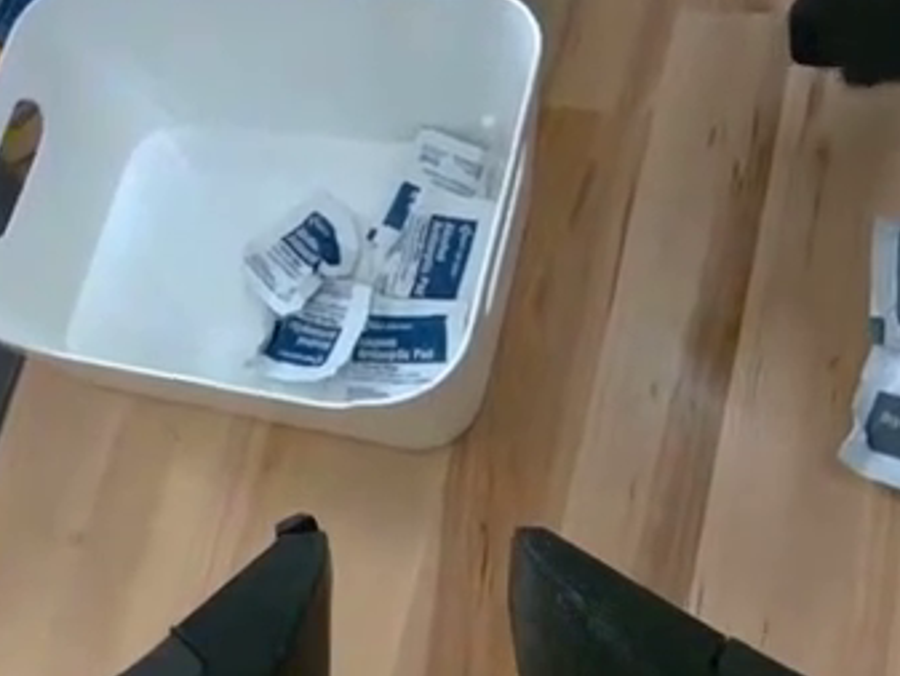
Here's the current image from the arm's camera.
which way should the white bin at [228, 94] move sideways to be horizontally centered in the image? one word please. right
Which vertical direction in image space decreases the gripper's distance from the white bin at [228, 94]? up
